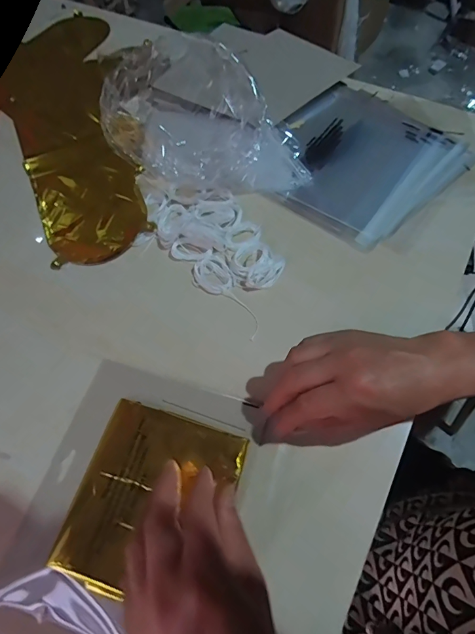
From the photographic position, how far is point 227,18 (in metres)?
1.315

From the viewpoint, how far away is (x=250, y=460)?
12.29 inches

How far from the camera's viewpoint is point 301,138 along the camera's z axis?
1.644 ft

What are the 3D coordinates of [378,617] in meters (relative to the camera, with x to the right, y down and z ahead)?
(0.115, 0.244, 0.300)

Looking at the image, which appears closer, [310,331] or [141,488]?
[141,488]

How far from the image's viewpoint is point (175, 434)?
0.322 meters

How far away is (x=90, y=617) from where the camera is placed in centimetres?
26.7

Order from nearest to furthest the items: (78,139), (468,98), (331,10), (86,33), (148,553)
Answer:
(148,553) → (78,139) → (86,33) → (331,10) → (468,98)

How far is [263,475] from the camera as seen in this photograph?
308 mm

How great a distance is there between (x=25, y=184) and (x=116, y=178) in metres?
0.118

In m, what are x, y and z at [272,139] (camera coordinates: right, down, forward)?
(0.042, -0.215, 0.453)

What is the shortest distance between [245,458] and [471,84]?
89.57 inches

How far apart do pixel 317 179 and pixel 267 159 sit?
66mm

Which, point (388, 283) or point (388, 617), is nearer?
point (388, 617)

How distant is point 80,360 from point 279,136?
0.343 m

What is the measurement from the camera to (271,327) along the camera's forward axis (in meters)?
0.374

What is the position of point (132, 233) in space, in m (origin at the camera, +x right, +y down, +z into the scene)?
(-0.120, -0.096, 0.427)

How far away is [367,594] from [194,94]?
58.1cm

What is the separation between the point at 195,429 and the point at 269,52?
57.7 centimetres

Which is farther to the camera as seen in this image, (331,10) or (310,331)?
(331,10)

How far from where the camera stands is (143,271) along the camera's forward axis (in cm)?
40.7

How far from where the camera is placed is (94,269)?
16.05 inches

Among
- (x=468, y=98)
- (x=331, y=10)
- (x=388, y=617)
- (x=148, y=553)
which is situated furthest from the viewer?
(x=468, y=98)
